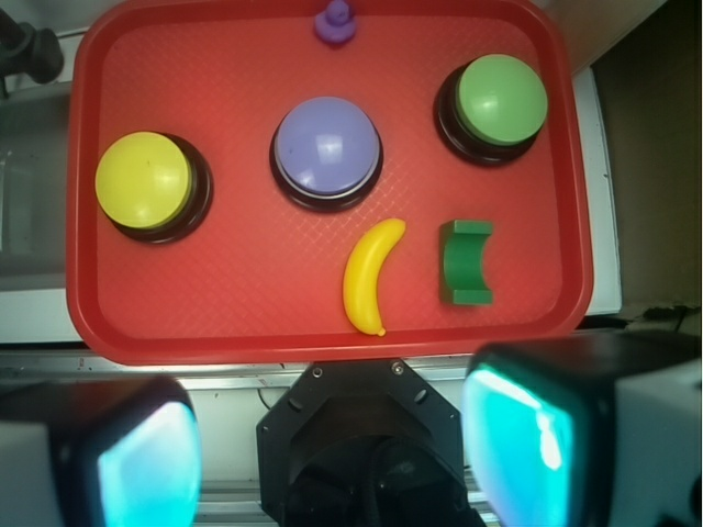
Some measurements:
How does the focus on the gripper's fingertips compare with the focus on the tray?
The fingertips are blurry, while the tray is in sharper focus.
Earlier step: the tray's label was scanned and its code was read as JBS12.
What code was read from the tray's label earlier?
JBS12
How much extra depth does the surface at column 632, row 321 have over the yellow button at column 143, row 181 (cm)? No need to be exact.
About 4 cm
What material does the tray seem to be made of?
Hard plastic
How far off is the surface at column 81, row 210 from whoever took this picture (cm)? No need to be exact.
About 27 cm
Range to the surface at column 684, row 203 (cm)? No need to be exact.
About 24 cm
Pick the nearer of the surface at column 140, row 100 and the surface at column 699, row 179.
The surface at column 699, row 179
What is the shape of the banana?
It is a long, curved shape that narrows at the ends.
